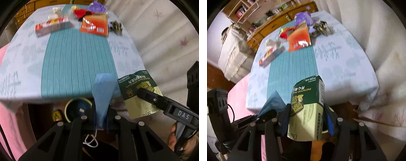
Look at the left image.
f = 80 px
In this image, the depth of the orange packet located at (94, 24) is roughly 24.6 cm.
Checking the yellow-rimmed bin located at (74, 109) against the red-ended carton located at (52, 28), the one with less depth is the red-ended carton.
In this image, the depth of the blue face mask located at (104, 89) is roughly 11.4 cm.
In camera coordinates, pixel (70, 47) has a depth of 21.2 cm.
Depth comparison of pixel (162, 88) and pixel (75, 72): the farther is pixel (162, 88).
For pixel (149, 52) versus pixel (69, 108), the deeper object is pixel (69, 108).
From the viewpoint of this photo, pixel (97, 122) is 8.8 cm away.
